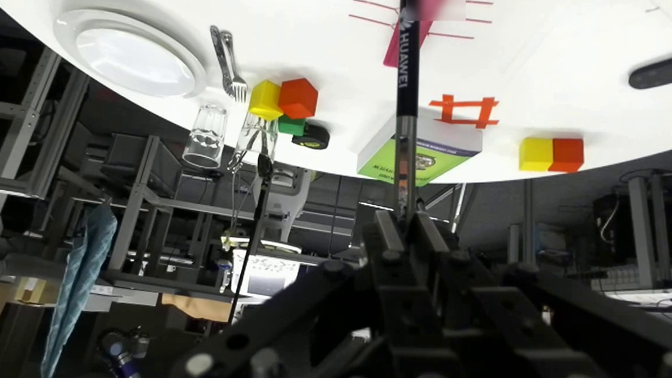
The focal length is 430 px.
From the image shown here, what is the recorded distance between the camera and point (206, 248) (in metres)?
4.677

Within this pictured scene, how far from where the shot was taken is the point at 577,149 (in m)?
0.785

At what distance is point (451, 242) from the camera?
151mm

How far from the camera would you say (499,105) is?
712 millimetres

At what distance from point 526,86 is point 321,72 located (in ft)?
1.056

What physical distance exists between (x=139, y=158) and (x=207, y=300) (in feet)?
4.068

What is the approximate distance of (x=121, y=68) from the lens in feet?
2.486

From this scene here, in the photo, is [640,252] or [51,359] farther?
[640,252]

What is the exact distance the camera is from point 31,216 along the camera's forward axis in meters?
3.467

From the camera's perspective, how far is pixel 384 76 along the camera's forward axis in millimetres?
682

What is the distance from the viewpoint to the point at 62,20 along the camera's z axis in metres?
0.643

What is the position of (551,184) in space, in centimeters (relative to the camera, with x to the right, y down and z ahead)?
(148.1, -3.2, 290.9)

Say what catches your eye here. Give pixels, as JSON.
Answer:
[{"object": "slim black pen", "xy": [408, 68]}]

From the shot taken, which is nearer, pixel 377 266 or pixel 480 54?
pixel 377 266

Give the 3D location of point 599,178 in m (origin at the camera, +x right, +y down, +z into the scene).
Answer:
(1.692, -0.067, 2.727)

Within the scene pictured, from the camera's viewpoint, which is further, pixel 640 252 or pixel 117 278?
pixel 117 278

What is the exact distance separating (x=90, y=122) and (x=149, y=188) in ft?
2.085

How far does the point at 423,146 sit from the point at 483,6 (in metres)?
0.315
